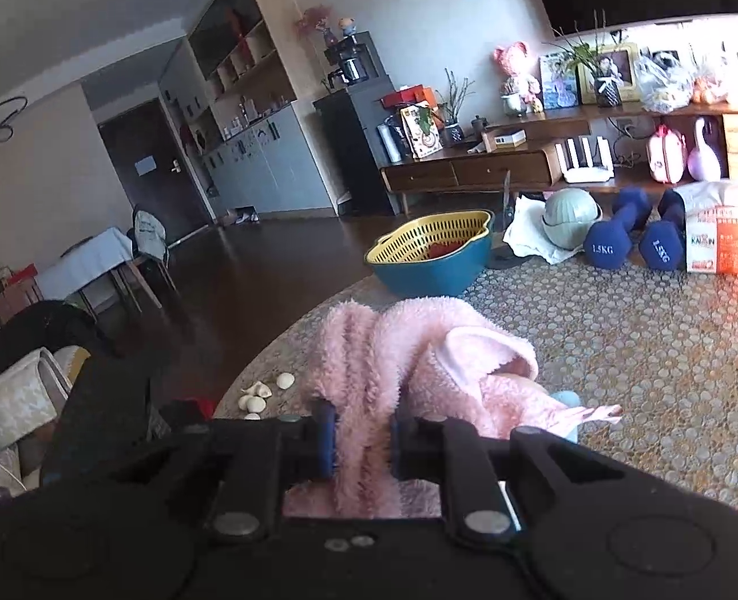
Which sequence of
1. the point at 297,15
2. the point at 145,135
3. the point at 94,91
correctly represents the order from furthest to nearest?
the point at 145,135 > the point at 94,91 > the point at 297,15

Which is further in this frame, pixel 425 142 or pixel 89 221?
pixel 89 221

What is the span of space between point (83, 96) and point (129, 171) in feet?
4.237

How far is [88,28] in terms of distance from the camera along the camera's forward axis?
2376 millimetres

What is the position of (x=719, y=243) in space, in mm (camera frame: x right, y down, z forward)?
(394, -64, 355)

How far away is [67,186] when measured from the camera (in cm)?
307.8

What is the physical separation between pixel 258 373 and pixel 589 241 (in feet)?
1.570

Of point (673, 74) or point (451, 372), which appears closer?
point (451, 372)

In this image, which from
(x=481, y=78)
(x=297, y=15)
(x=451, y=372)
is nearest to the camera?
(x=451, y=372)

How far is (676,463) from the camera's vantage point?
23.4 cm

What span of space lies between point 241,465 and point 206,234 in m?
5.106

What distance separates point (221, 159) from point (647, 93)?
4.019 metres

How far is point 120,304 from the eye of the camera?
3.430 meters

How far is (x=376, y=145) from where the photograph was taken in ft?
8.232

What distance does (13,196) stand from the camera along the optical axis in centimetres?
269.6

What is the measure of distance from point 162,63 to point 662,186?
4.734 meters

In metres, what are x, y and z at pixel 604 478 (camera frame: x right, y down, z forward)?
(0.045, 0.034, 0.067)

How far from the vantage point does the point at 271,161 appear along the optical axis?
347.1 cm

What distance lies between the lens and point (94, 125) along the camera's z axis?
126.07 inches

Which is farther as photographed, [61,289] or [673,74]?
[61,289]

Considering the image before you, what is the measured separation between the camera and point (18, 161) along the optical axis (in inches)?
105.94

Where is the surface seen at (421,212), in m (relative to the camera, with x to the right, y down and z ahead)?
(0.315, -0.519, 2.495)

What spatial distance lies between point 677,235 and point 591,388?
23.2 centimetres
